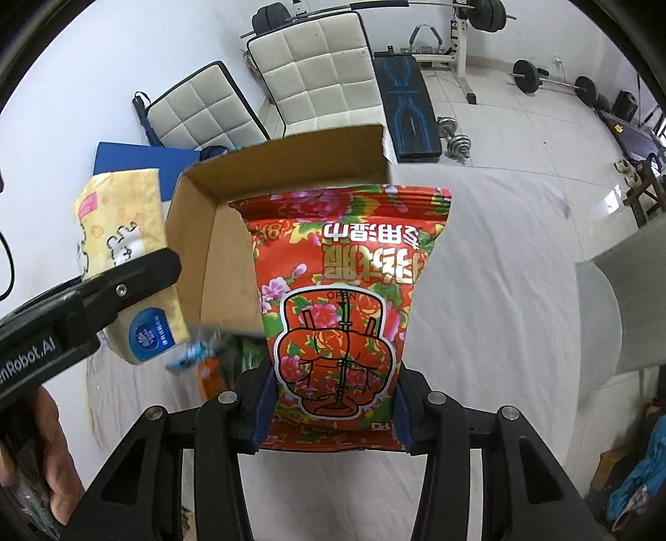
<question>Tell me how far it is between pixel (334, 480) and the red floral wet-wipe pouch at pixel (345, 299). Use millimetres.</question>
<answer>~298 mm</answer>
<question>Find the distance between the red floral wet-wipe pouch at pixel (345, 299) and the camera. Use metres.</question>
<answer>~0.079 m</answer>
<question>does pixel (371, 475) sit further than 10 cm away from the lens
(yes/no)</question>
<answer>yes</answer>
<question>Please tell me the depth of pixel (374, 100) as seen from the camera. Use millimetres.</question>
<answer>~692 mm</answer>
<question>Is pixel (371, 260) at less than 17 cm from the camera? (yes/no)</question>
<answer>yes</answer>
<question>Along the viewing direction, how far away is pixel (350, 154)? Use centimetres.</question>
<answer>~32.0 cm</answer>
